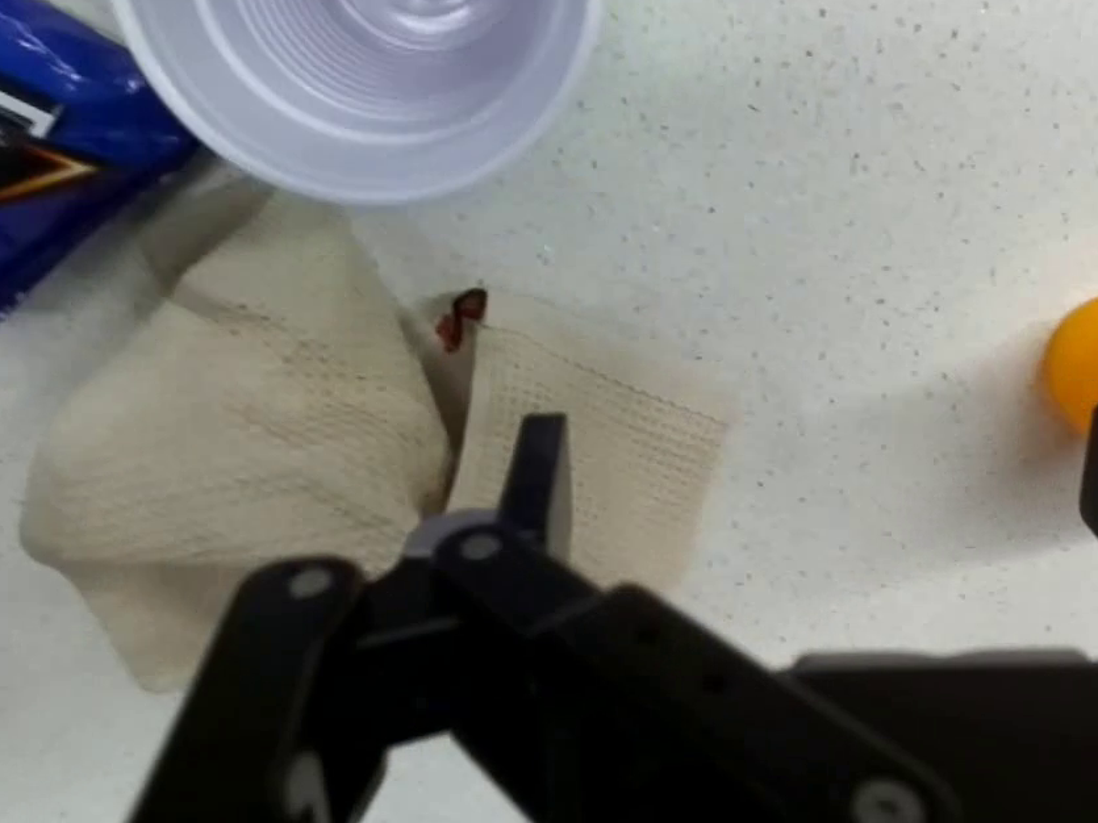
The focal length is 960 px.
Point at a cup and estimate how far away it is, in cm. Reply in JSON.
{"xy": [360, 12], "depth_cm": 28.5}
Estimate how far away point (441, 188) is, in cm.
21.8
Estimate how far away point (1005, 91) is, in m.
0.34
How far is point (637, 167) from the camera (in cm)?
33.6
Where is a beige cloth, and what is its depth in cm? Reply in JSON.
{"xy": [245, 450], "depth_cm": 30.0}
